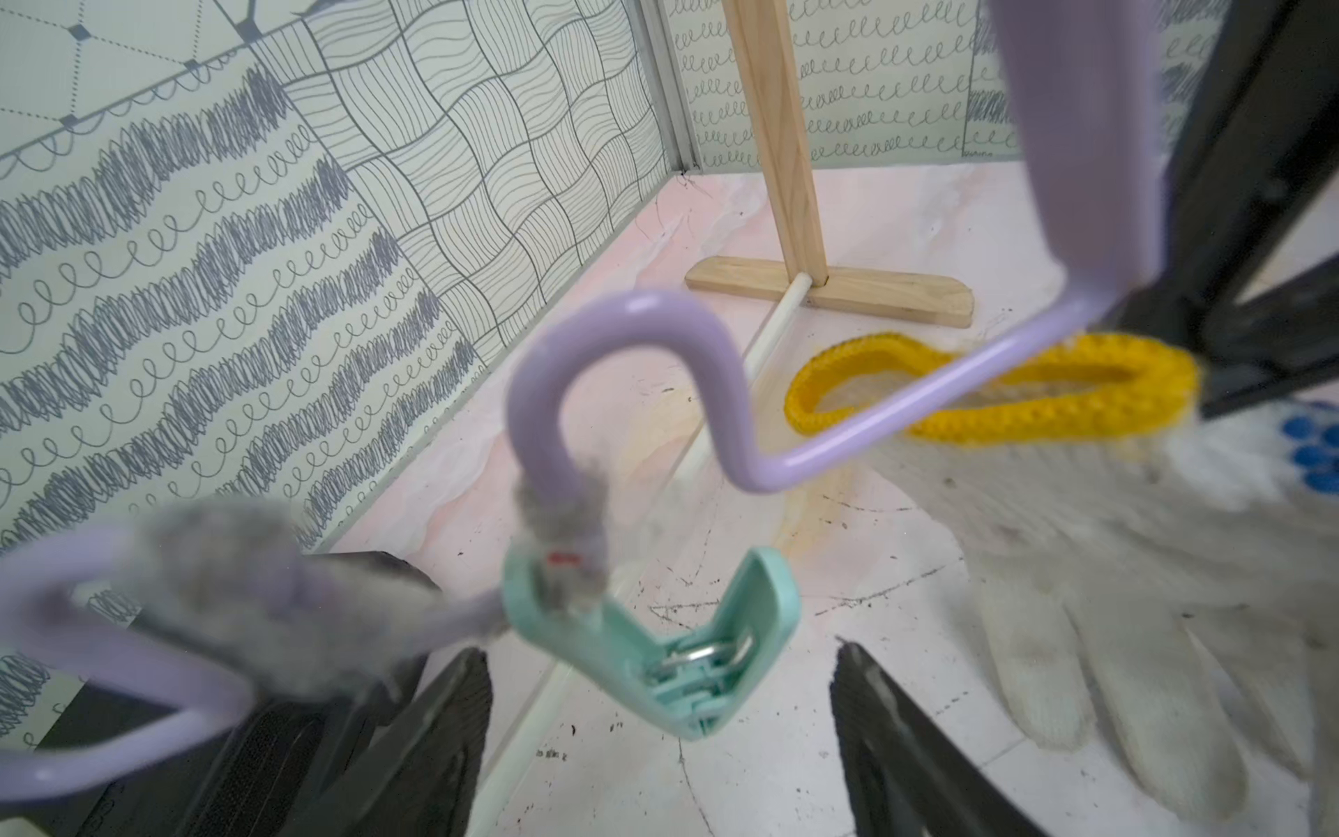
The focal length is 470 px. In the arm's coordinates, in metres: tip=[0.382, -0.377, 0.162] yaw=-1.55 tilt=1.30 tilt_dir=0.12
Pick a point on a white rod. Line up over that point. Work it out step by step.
White rod: at (513, 757)
Where the gripper would land: (780, 804)
Error right in the image ≈ -0.113 m
Error up in the image ≈ 0.017 m
Image right, in the arm's axes = (cos(yaw), sin(yaw)) = (cos(-1.55), sin(-1.55)) = (0.021, -1.000)
Image up, in the arm's axes = (-sin(yaw), cos(yaw)) = (1.000, 0.021)
Move = error right × image right + error up × image up = -0.113 × (0.021, -1.000) + 0.017 × (1.000, 0.021) = (0.015, 0.113) m
Goal = tip + move = (0.382, -0.377) + (0.015, 0.113) = (0.397, -0.264) m
Length of the move = √(0.015² + 0.113²) = 0.114 m
Already lined up (within 0.02 m)? 0.114 ≥ 0.02, so no
